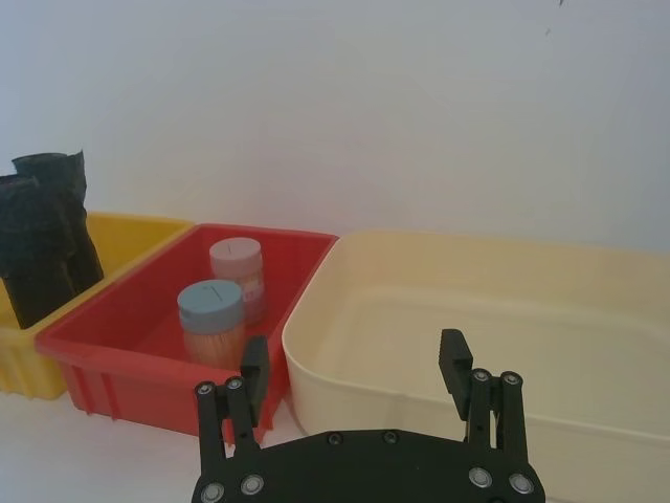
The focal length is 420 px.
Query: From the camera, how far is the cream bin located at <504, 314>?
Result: 445 mm
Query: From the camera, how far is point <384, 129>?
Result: 473 mm
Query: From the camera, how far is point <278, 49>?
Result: 464 mm
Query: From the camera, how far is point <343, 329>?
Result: 419 mm
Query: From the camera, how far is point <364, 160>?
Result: 494 mm
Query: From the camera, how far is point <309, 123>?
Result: 491 mm
